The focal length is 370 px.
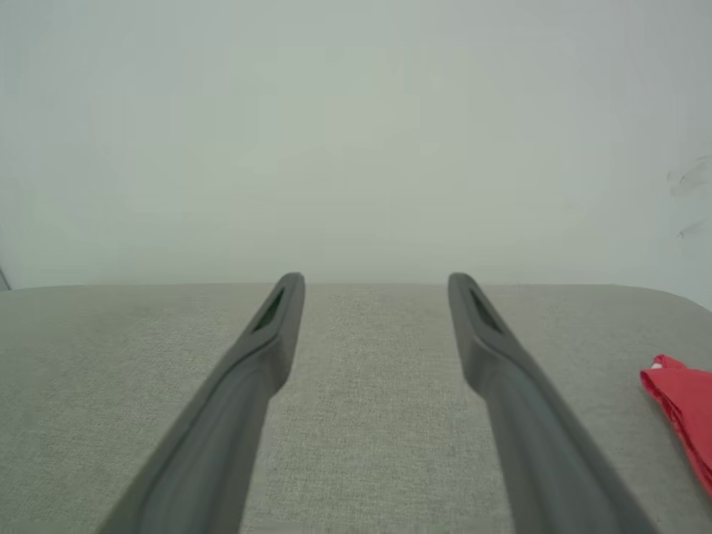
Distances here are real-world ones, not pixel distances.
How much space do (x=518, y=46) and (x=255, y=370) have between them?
61.6cm

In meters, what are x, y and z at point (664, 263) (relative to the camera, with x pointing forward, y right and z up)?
(0.604, 0.541, 0.006)

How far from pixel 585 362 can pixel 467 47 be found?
18.31 inches

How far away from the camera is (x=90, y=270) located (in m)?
0.811

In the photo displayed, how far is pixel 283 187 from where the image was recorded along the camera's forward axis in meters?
0.659

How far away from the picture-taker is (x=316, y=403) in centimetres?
29.8

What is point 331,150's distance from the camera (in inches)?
24.35

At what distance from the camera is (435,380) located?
31.2 centimetres

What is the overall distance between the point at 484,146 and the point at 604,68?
19.9 centimetres

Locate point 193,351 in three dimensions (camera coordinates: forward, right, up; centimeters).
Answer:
(38.0, -16.7, -8.7)

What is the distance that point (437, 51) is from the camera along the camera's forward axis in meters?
0.535

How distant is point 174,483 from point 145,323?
0.449 metres

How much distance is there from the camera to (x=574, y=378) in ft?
1.003

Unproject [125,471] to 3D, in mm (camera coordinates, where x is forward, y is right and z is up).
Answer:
(256, -162, -144)

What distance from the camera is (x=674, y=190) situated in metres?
0.556

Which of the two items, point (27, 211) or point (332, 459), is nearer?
point (332, 459)

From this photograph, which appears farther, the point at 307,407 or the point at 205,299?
the point at 205,299

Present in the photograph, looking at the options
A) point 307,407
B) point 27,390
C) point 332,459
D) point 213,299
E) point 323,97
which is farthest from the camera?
point 323,97

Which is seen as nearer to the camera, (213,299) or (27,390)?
(27,390)

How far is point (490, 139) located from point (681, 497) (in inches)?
19.82

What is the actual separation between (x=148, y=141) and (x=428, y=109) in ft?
1.651

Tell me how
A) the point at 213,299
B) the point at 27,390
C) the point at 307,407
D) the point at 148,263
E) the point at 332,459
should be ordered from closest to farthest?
the point at 332,459, the point at 307,407, the point at 27,390, the point at 213,299, the point at 148,263

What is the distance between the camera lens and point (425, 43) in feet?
1.752
